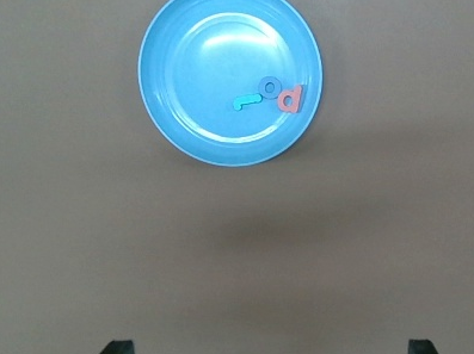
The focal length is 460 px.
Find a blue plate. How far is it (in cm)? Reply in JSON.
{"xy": [231, 66], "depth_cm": 51.6}
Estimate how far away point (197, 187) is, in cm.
55.4
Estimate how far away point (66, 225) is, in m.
0.562
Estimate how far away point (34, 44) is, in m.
0.509
